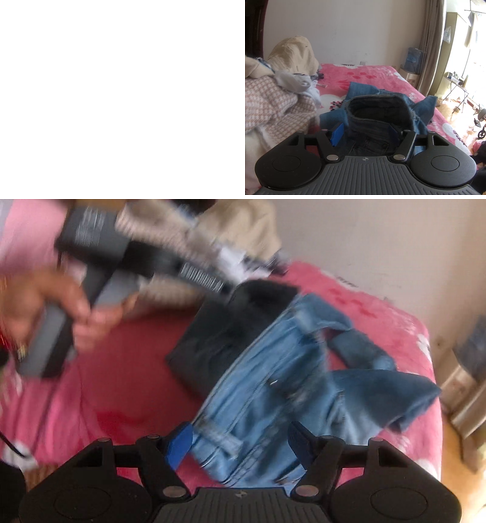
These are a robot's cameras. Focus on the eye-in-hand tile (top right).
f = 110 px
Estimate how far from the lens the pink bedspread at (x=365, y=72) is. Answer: roughly 79.5 cm
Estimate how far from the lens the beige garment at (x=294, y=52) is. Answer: roughly 34.1 cm
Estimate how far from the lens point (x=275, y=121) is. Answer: roughly 17.8 cm
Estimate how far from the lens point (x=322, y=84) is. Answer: roughly 53.1 cm
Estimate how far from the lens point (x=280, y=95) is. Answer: roughly 19.4 cm
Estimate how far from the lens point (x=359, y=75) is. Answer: roughly 71.7 cm
